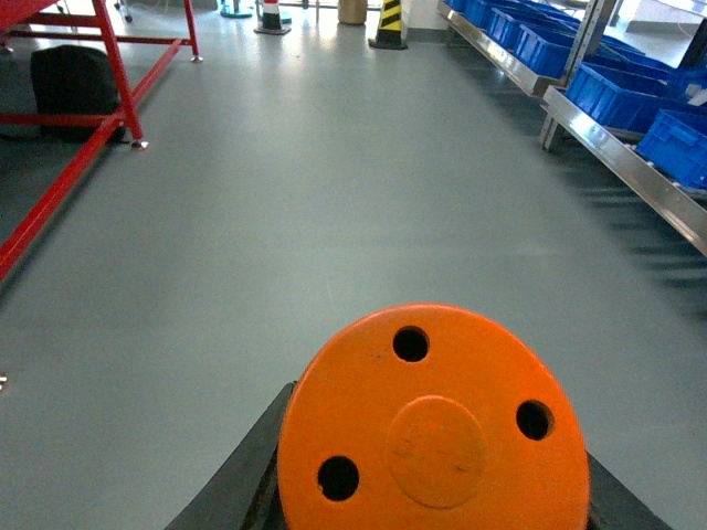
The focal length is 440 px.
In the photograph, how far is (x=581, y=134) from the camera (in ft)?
6.332

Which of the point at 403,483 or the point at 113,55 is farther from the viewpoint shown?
the point at 113,55

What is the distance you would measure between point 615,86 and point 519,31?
1.040m

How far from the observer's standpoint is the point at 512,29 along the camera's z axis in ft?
8.523

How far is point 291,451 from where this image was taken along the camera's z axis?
65 mm

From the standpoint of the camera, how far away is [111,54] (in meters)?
1.861

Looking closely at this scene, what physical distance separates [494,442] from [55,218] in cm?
205.1

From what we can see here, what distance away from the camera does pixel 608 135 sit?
178.0cm

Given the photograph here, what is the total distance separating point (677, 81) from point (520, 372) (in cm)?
269.8

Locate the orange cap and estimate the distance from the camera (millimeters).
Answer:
(434,424), 63 millimeters

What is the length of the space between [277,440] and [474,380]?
0.032 meters

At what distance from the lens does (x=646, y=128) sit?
6.230 ft

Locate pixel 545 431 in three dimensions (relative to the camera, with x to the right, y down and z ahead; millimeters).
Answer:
(28, 24, 67)

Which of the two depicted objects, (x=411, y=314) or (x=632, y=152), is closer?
(x=411, y=314)

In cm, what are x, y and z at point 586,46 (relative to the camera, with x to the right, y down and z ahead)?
(107.9, -109.0, 208.9)

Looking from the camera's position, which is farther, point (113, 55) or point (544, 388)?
point (113, 55)

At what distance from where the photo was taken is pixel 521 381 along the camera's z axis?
0.066m

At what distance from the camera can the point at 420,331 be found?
0.222 ft
